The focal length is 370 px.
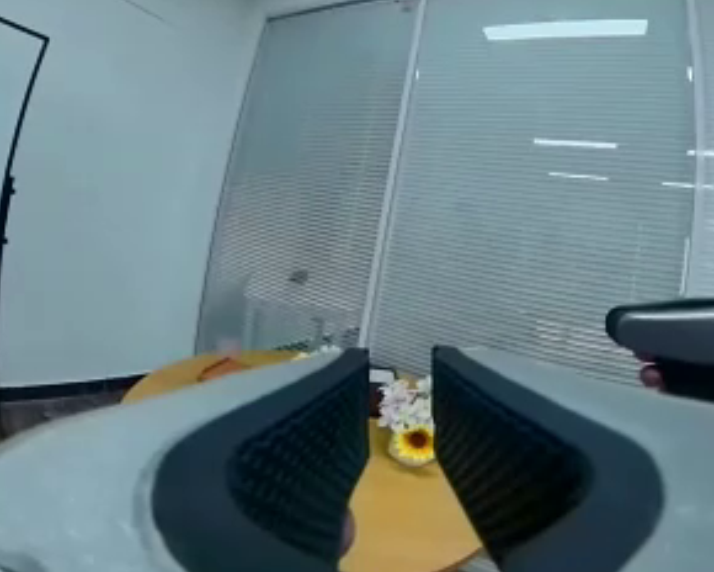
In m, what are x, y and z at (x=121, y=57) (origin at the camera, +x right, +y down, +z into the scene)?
(-1.334, -1.120, 1.624)

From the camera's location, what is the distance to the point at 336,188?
1672mm

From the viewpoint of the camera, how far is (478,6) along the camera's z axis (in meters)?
1.213

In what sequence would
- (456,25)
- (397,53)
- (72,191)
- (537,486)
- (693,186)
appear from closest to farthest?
(537,486) → (693,186) → (456,25) → (397,53) → (72,191)

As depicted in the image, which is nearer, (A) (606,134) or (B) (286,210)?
(A) (606,134)

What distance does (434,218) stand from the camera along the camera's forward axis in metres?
1.408

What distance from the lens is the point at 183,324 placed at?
2358 millimetres

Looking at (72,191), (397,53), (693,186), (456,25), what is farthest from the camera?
(72,191)

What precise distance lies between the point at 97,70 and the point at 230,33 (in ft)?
3.019

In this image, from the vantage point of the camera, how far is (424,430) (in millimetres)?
871

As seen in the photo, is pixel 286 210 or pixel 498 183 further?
pixel 286 210

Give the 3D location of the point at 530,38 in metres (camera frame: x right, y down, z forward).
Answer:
(0.672, -0.936, 1.116)

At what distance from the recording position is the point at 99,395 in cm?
211.8

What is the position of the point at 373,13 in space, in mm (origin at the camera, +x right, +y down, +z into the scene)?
(43, -1331, 1510)

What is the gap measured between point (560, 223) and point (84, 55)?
7.685 feet

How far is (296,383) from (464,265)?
132.7 cm

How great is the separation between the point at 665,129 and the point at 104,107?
2.561 metres

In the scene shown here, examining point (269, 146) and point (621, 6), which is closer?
point (621, 6)

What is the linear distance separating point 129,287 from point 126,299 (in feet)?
0.244

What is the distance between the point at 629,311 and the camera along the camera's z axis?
0.718ft

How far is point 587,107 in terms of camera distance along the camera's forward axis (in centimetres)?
104.6

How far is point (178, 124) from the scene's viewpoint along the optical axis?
2.021 meters

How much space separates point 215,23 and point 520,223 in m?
2.211
